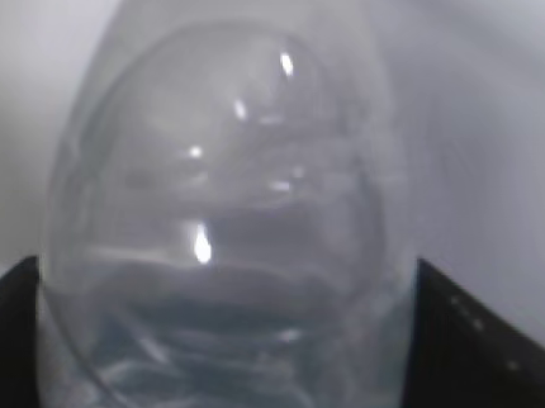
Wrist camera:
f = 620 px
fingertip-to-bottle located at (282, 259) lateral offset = right by 0.013 m
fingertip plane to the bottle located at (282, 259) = 0.009 m
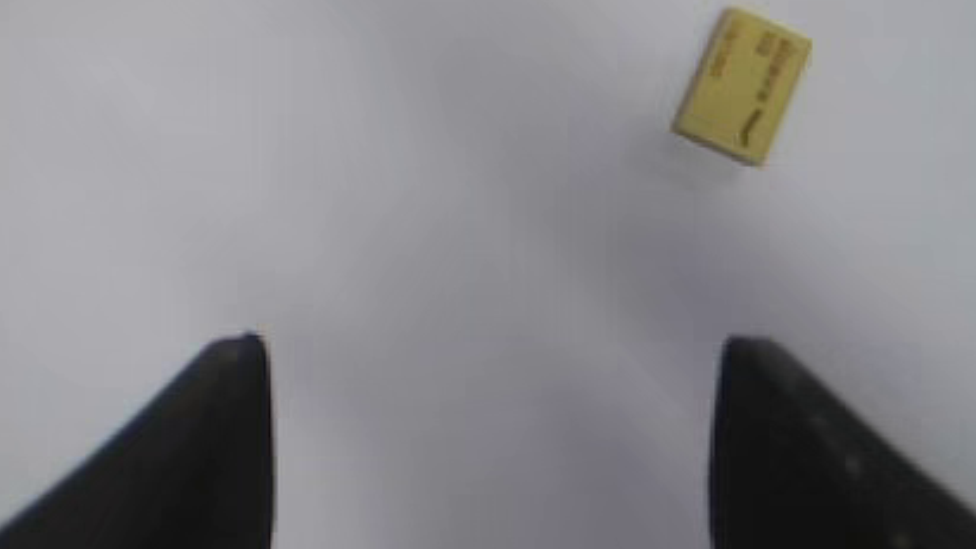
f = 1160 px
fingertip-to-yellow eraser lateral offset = right by 0.063 m
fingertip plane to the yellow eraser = 0.157 m
